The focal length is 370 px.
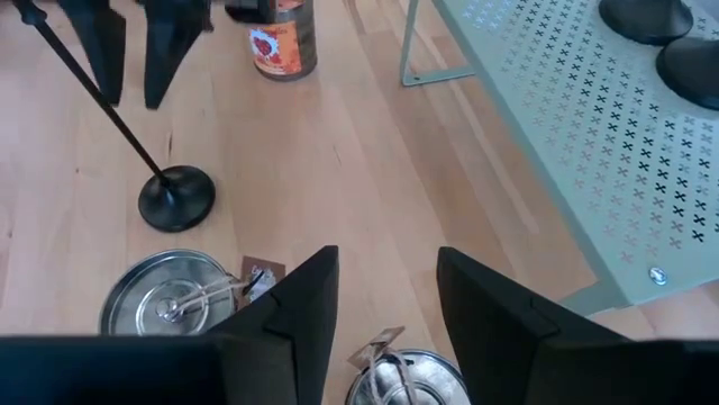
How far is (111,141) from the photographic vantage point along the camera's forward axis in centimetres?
37.5

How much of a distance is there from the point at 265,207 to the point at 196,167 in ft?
0.283

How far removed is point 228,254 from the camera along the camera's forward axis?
0.325 metres

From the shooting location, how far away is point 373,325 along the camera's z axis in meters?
0.303

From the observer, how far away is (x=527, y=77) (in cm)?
25.9

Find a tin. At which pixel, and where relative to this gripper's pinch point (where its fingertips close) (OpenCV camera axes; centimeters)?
(174, 295), offset (-12.2, 3.9, 11.3)

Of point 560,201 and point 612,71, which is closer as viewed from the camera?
point 560,201

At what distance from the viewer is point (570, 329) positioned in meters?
0.061

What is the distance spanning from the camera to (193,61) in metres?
0.436

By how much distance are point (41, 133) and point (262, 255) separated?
27.6 centimetres

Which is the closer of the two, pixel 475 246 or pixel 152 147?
pixel 475 246

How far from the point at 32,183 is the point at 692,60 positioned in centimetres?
56.7

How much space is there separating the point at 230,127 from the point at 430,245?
0.242m

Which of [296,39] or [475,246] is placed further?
[296,39]

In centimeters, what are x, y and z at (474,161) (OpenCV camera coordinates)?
(12.5, -4.3, 38.9)

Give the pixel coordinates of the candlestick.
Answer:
(124, 133)

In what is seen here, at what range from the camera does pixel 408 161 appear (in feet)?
1.258

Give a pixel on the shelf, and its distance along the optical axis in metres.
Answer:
[539,101], 0.248 metres

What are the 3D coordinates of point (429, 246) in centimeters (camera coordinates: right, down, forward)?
(6.7, 4.2, 33.9)

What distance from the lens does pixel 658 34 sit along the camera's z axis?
0.279 m
